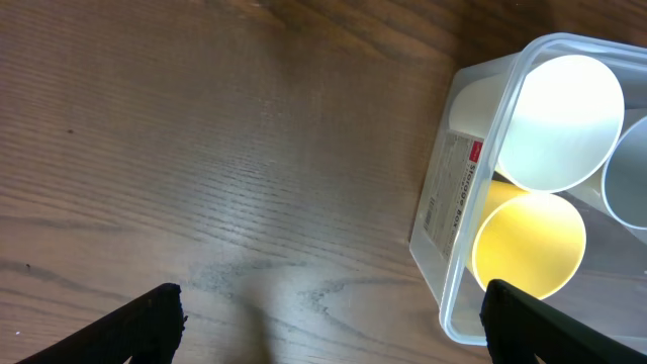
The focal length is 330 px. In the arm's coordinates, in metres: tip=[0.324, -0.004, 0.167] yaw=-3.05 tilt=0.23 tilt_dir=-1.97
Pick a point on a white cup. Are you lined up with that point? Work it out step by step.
White cup: pixel (564, 127)
Where the gripper would land: (300, 169)
Error right in the image ~ 0.153 m
Error up in the image ~ 0.042 m
Image right, in the arm's axes = (cos(yaw), sin(yaw)) = (cos(-3.05), sin(-3.05)) = (-0.996, -0.091)
Image up, in the arm's axes = (-sin(yaw), cos(yaw)) = (0.091, -0.996)
Move = error right * image right + error up * image up = 0.153 * (-0.996, -0.091) + 0.042 * (0.091, -0.996) = (-0.149, -0.056) m
Goal = tip + move = (0.324, -0.004) + (-0.149, -0.056) = (0.175, -0.060) m
Length of the move = sqrt((-0.149)**2 + (-0.056)**2) = 0.159 m
Lined up (within 0.02 m)? 0.159 >= 0.02, so no
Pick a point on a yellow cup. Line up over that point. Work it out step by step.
Yellow cup: pixel (529, 247)
Where the gripper would land: (300, 169)
Error right in the image ~ 0.162 m
Error up in the image ~ -0.046 m
Image right, in the arm's axes = (cos(yaw), sin(yaw)) = (cos(-3.05), sin(-3.05)) = (-0.996, -0.091)
Image up, in the arm's axes = (-sin(yaw), cos(yaw)) = (0.091, -0.996)
Move = error right * image right + error up * image up = 0.162 * (-0.996, -0.091) + (-0.046) * (0.091, -0.996) = (-0.166, 0.031) m
Goal = tip + move = (0.324, -0.004) + (-0.166, 0.031) = (0.158, 0.027) m
Length of the move = sqrt((-0.166)**2 + 0.031**2) = 0.169 m
Already lined up (within 0.02 m)? 0.169 >= 0.02, so no
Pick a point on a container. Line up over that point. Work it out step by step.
Container: pixel (601, 298)
Where the gripper would land: (300, 169)
Error right in the image ~ 0.308 m
Error up in the image ~ -0.139 m
Image right, in the arm's axes = (cos(yaw), sin(yaw)) = (cos(-3.05), sin(-3.05)) = (-0.996, -0.091)
Image up, in the arm's axes = (-sin(yaw), cos(yaw)) = (0.091, -0.996)
Move = error right * image right + error up * image up = 0.308 * (-0.996, -0.091) + (-0.139) * (0.091, -0.996) = (-0.319, 0.110) m
Goal = tip + move = (0.324, -0.004) + (-0.319, 0.110) = (0.005, 0.106) m
Length of the move = sqrt((-0.319)**2 + 0.110**2) = 0.337 m
Already lined up (within 0.02 m)? 0.337 >= 0.02, so no
